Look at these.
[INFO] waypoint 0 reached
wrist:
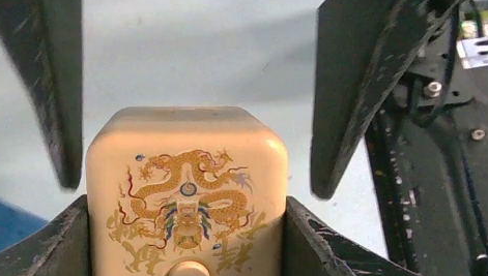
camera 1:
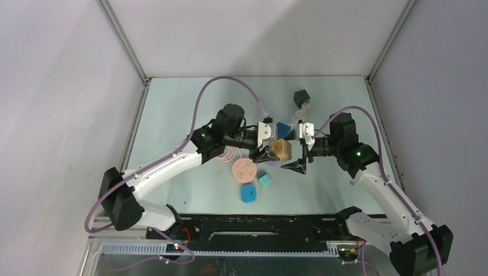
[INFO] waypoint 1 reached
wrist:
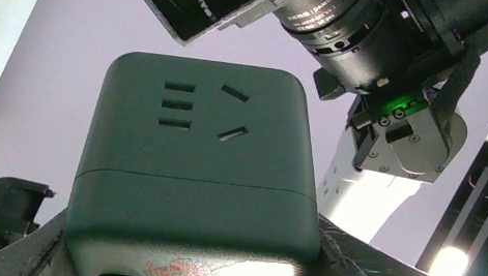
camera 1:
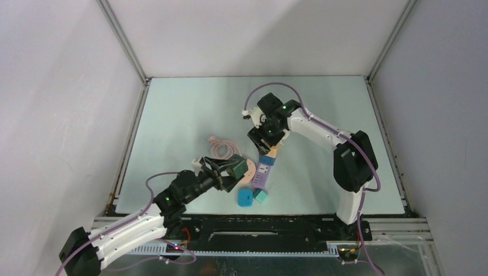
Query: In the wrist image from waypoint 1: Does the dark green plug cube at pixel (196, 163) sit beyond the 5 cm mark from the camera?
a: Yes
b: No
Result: a: Yes
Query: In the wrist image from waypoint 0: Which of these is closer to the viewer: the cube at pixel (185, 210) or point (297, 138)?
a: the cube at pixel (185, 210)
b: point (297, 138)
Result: a: the cube at pixel (185, 210)
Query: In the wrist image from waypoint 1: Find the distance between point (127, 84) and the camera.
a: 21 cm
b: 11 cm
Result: b: 11 cm
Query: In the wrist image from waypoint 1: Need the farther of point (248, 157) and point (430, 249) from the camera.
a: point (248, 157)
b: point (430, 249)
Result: b: point (430, 249)
